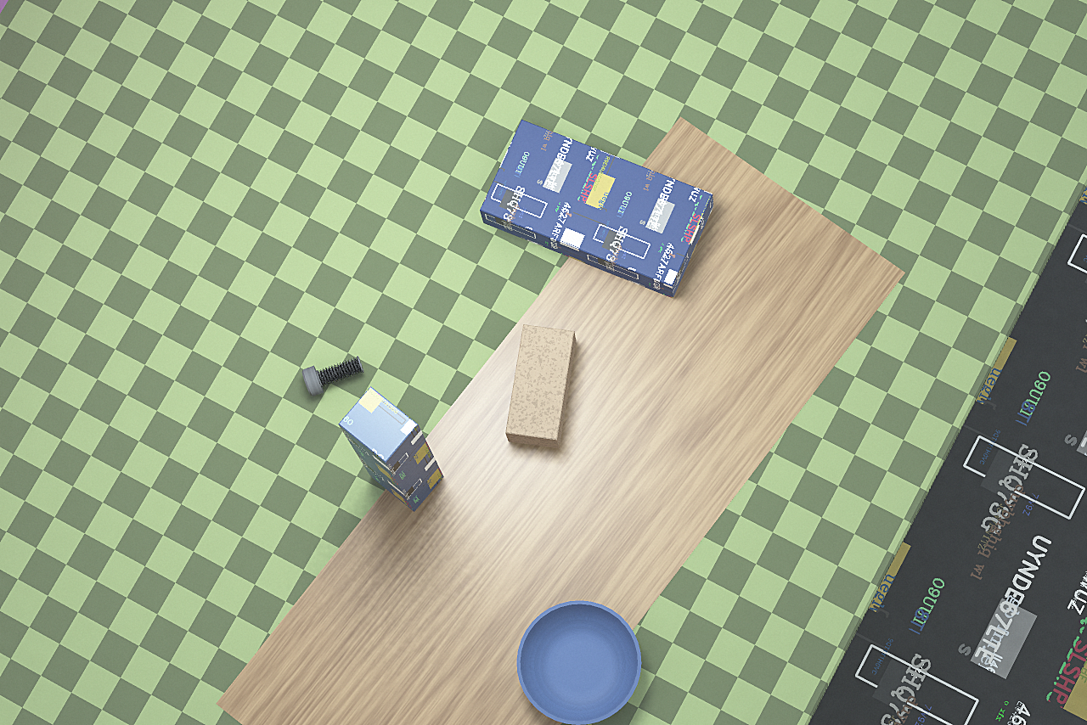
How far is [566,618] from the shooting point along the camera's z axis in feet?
6.972

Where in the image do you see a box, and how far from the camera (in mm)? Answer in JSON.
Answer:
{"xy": [541, 386], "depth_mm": 2156}

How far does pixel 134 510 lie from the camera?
2.188 metres

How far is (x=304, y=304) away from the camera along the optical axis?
222.5cm

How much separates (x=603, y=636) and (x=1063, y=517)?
83.2cm

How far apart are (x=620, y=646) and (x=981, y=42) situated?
62.1 cm

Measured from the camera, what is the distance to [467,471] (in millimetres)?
2176

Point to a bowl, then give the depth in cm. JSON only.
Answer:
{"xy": [578, 662], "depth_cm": 212.3}

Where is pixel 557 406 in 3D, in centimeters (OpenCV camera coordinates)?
(1.2, 3.7, 215.1)

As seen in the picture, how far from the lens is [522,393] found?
7.074 feet

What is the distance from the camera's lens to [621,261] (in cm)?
217.6

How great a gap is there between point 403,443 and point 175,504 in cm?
28.7

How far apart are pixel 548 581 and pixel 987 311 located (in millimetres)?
439

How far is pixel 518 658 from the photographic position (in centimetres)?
210.7

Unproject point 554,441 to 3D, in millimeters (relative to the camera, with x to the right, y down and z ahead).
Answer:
(9, 66, 2149)

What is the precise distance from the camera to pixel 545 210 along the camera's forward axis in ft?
7.193
